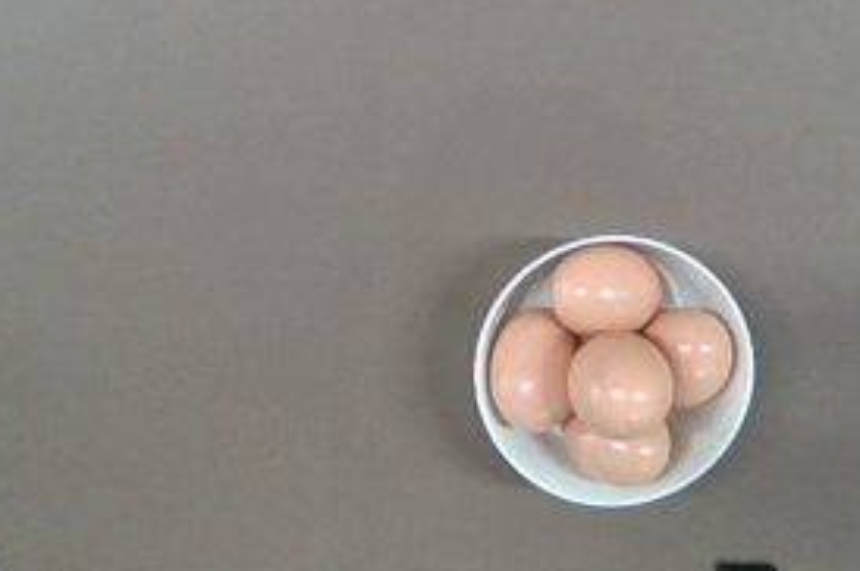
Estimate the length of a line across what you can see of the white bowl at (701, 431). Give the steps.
Real size: about 11.8 cm
Edges: (475, 371), (751, 371)
Size in pixels = 751 - 475 = 276 px
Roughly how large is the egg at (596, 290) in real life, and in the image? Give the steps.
Real size: about 4.7 cm
Edges: (553, 290), (660, 290)
Size in pixels = 660 - 553 = 107 px
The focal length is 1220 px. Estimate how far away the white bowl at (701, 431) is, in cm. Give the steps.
Distance from the camera = focal length * real size / size in pixels = 1220 * 11.8 / 276 = 52.2 cm
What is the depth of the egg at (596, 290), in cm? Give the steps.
Distance from the camera = focal length * real size / size in pixels = 1220 * 4.7 / 107 = 53.6 cm
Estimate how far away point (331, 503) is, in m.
0.570
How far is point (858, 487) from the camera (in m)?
0.566
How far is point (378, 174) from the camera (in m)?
0.552
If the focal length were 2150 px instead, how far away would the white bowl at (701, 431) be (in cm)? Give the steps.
Distance from the camera = focal length * real size / size in pixels = 2150 * 11.8 / 276 = 91.9 cm
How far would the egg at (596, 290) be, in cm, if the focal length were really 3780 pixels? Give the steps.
Distance from the camera = focal length * real size / size in pixels = 3780 * 4.7 / 107 = 166.0 cm
